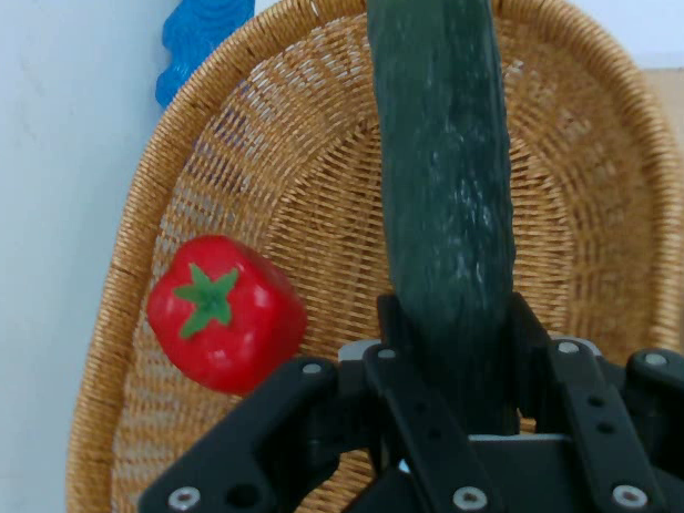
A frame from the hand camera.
Which lies at the greater depth: the red tomato or the spot at (x=316, y=391)? Not visible? Then just say 'absent'.
The red tomato
How far off is the long dark green cucumber near (x=445, y=180) from whoever took this picture? Not visible? Then just say 'absent'.
Around 165 mm
What's the camera depth reading for the spot at (x=426, y=48)?
Around 165 mm
Check which of the spot at (x=632, y=281) and the spot at (x=179, y=283) is farther from the camera.
The spot at (x=179, y=283)
how far away is the spot at (x=161, y=463) from the wicker basket near (x=310, y=203)
Not visible? Then just say 'absent'.
Around 161 mm
